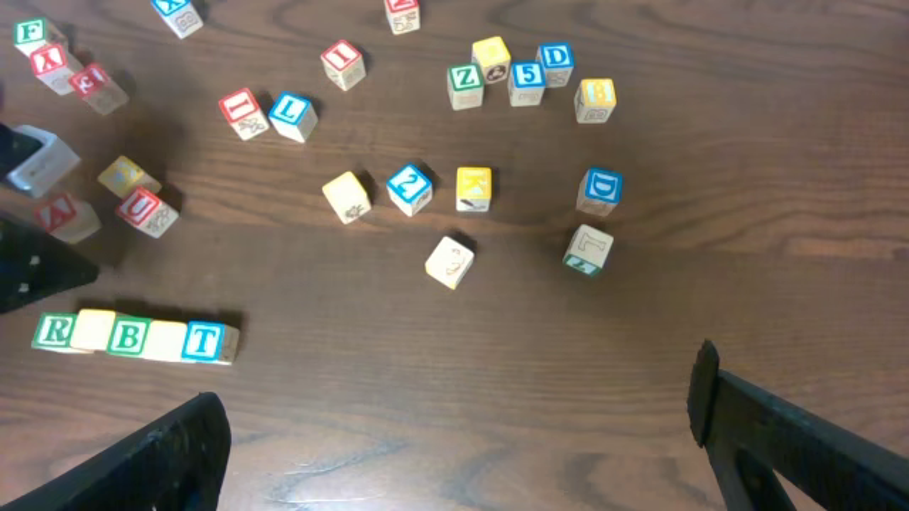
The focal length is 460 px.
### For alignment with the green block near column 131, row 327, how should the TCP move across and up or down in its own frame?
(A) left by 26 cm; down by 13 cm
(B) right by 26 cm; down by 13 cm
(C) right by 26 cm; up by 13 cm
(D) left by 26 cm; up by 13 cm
(A) left by 26 cm; down by 13 cm

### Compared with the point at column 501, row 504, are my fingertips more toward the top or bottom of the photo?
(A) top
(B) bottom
(A) top

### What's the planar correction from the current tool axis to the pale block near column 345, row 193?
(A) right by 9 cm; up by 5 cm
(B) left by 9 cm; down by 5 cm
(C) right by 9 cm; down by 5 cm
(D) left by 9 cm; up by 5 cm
(B) left by 9 cm; down by 5 cm

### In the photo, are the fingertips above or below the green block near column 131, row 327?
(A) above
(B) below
(B) below

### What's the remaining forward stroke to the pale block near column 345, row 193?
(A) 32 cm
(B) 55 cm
(A) 32 cm

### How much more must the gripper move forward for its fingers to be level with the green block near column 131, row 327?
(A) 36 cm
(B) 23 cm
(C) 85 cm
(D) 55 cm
(B) 23 cm

